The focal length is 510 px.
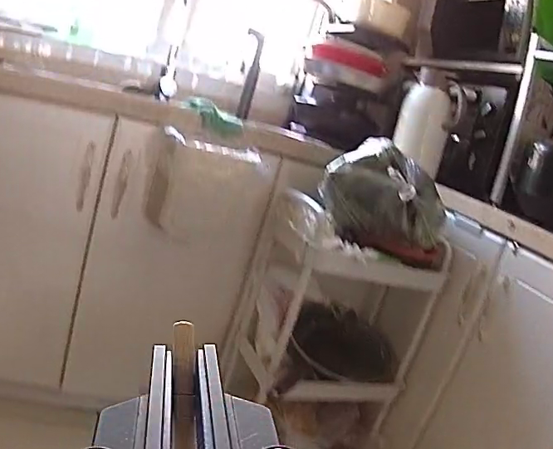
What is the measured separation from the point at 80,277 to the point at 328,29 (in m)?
1.017

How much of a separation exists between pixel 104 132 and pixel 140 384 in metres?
0.620

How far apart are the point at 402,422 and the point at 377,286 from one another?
1.124 feet

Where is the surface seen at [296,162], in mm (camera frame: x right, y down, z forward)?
(45, -139, 1144)

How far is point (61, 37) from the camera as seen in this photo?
4.558 ft

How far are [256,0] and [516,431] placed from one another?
1.464 meters

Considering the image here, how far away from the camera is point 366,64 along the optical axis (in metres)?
1.350

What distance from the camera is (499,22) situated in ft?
4.417

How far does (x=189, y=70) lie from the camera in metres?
1.556

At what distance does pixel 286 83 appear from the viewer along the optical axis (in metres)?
1.689

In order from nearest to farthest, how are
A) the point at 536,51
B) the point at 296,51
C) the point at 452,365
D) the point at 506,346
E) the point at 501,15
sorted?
the point at 506,346, the point at 452,365, the point at 536,51, the point at 501,15, the point at 296,51

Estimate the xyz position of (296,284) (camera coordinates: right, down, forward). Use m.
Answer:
(0.038, 0.112, 0.960)

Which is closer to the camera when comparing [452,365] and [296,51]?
[452,365]

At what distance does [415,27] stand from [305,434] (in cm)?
119.3

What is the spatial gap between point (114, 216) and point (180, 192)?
0.184 meters

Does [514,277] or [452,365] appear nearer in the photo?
[514,277]

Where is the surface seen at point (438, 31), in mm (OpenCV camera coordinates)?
(498, -559, 1383)

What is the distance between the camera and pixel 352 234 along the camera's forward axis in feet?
3.225

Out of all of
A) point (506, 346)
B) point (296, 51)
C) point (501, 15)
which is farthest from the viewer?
point (296, 51)

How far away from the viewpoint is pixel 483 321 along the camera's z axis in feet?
3.224

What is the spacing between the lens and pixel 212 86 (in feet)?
5.217

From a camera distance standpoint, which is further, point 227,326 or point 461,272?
point 227,326

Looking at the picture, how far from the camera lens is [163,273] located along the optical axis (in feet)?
3.617
